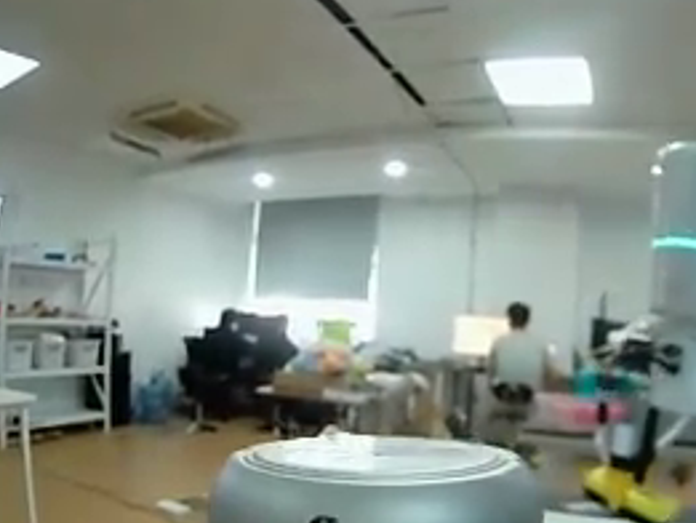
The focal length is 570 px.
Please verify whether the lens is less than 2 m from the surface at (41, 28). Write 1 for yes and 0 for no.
0
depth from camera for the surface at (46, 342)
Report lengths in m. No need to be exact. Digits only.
4.1
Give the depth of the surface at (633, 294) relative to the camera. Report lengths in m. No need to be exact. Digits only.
4.7
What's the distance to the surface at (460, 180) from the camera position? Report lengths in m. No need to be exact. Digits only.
5.2
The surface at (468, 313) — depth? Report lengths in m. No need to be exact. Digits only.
5.2
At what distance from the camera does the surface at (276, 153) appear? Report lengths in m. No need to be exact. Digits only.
4.8
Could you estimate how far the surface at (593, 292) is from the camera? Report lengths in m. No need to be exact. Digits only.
4.8
